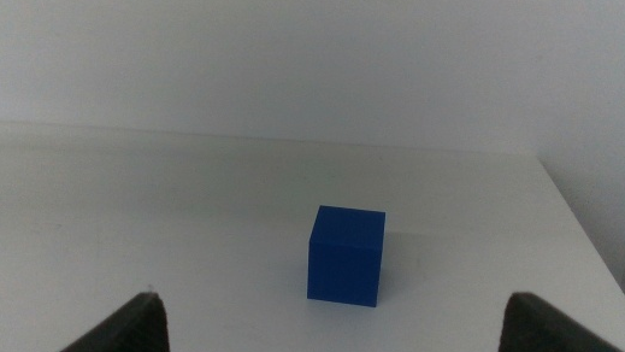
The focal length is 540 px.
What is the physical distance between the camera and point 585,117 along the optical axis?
0.605 meters

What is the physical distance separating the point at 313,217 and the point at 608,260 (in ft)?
1.352

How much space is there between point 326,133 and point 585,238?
0.289 metres

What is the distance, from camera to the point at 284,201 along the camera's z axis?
1.686 ft

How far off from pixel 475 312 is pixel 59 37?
1.707ft

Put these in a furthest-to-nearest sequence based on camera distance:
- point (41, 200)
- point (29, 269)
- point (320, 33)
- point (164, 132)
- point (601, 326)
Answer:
point (164, 132) → point (320, 33) → point (41, 200) → point (29, 269) → point (601, 326)

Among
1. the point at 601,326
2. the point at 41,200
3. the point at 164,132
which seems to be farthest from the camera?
the point at 164,132

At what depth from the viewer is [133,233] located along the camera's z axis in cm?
45.4

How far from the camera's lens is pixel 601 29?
1.857ft

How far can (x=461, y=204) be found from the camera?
526 mm

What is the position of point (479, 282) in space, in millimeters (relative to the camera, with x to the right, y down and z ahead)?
(126, 81, 414)

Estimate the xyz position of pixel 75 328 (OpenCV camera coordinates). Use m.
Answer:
(-0.155, 0.099, 0.350)

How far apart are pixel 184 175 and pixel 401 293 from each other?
266 mm

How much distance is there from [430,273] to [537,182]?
0.719 ft

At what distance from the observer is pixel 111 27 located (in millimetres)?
599

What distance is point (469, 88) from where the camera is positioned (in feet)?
1.975

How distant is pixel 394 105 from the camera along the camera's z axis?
616 millimetres

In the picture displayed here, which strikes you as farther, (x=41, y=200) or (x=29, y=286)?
(x=41, y=200)

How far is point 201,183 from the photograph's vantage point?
0.540m

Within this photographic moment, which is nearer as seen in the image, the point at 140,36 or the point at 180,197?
the point at 180,197

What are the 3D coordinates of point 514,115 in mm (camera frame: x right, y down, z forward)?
(223, -67, 611)

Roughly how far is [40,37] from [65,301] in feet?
1.198
